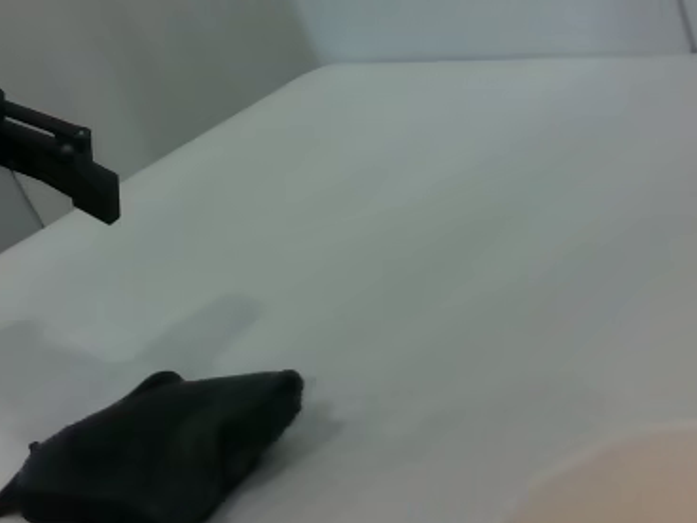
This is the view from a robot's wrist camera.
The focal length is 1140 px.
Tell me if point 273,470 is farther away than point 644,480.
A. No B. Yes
B
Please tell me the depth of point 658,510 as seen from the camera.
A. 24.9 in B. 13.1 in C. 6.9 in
B
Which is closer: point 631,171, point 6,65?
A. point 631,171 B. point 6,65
A
